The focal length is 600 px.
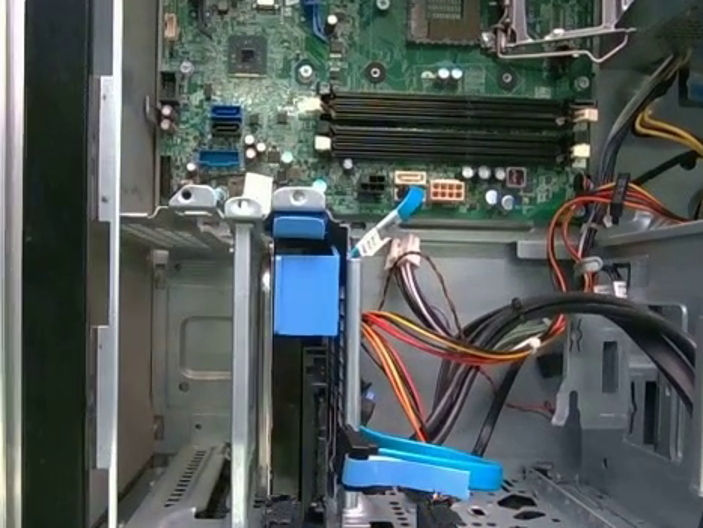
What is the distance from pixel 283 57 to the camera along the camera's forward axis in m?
0.349

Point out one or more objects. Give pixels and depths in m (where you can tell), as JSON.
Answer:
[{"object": "drive cage", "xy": [193, 349], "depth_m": 0.348}, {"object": "blue data cable", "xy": [420, 470]}]

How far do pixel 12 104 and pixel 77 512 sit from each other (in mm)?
274

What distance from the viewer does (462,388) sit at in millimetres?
303

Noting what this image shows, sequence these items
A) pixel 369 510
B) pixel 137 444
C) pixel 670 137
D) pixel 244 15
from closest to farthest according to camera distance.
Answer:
pixel 369 510 < pixel 137 444 < pixel 670 137 < pixel 244 15

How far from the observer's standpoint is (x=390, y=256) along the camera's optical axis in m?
0.348

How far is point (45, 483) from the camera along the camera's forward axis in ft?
0.555

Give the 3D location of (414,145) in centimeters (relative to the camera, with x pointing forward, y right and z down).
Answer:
(34.8, 3.6, -6.7)

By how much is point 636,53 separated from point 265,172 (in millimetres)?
222

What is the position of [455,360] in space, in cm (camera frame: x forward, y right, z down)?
(29.1, 5.0, 4.7)

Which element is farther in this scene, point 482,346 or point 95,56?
point 482,346

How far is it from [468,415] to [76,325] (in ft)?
0.831

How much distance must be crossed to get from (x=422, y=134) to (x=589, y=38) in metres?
0.106

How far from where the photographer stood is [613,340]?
12.33 inches

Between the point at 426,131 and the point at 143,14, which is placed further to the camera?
the point at 426,131

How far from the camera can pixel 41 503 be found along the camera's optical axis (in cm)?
16.9

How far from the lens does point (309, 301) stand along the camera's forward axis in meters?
0.198

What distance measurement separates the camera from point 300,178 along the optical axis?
344mm
